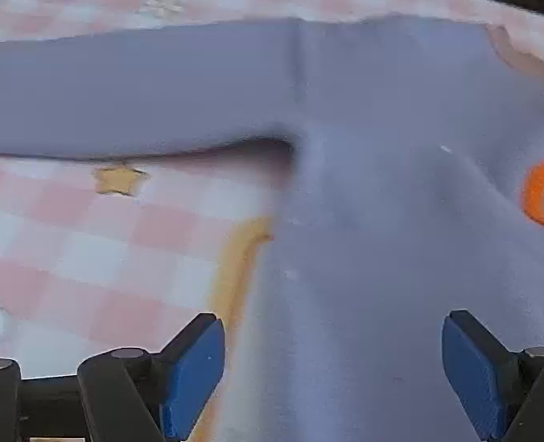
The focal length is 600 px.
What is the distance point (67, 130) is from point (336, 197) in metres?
0.151

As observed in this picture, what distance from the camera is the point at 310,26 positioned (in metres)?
0.402

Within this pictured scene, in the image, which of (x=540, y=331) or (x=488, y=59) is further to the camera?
(x=488, y=59)

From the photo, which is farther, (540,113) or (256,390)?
(540,113)

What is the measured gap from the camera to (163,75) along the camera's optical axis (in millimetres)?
355

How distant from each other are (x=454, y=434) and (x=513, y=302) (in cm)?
7.1

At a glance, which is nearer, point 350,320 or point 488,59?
point 350,320

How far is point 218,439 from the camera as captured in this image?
20.9 cm

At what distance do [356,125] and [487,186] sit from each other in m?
0.080

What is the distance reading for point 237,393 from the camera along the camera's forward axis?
22.4 cm

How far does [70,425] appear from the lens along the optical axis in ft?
0.292

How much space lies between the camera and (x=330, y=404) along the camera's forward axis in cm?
21.1

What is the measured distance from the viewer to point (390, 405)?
0.213m

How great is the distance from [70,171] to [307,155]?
12.2 centimetres

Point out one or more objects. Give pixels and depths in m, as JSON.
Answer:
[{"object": "sweater", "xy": [414, 205], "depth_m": 0.289}, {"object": "lilac sleeve", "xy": [52, 109], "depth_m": 0.326}]

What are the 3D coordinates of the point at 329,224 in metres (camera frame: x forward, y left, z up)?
(0.273, -0.026, -0.002)

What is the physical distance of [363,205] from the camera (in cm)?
28.5

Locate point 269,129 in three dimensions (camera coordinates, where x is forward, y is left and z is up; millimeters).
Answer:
(314, 2, 48)
